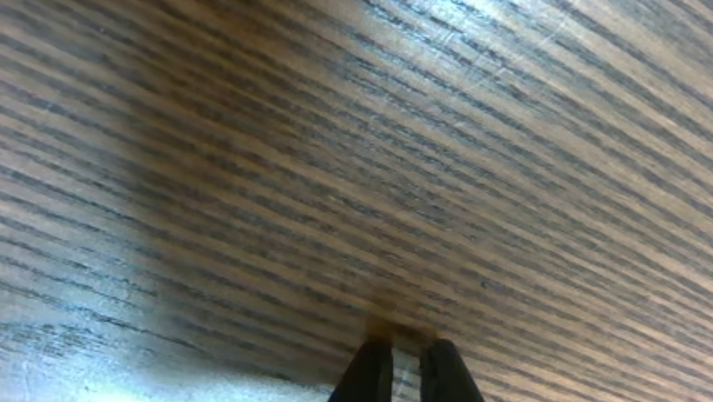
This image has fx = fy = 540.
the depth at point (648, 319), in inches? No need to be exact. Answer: About 4 inches
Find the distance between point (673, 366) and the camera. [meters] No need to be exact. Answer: About 0.11 meters
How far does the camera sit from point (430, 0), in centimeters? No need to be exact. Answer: About 8 centimeters
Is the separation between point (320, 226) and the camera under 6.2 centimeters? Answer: No
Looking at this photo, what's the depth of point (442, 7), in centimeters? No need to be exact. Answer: About 8 centimeters
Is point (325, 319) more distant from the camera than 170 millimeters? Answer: No
